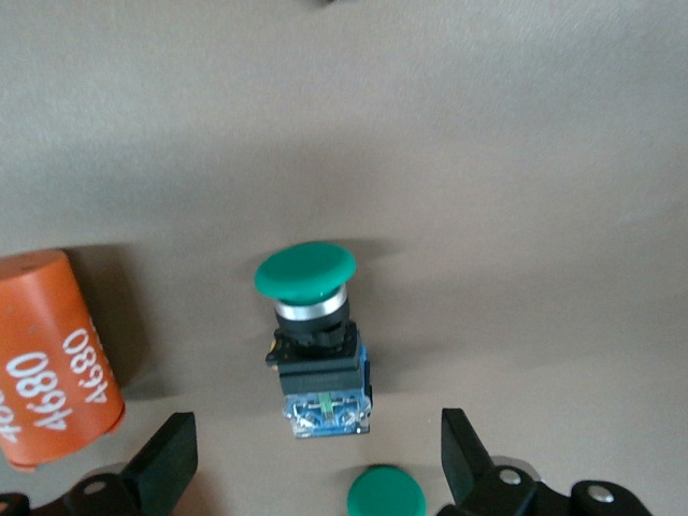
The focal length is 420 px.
Prompt: For the quickest grab of the orange cylinder located at (60,398), should the gripper parked at the right or left edge of the picture be used?
A) left
B) right
Response: A

Prompt: To tow the green-capped button located at (302,274) over to the orange cylinder located at (60,398), which way should the robot drag it, left or right?
A) left
B) right
Response: A

Prompt: Reading the photo as a north-up map, which of the orange cylinder located at (60,398) or the green-capped button located at (302,274) would you reach first when walking in from its northern edge?
A) the green-capped button
B) the orange cylinder
Response: A

Prompt: Cropping slivers off the image's upper edge, which object is lost sooner, the orange cylinder located at (60,398) or the green-capped button located at (302,274)?
A) the green-capped button
B) the orange cylinder
Response: A

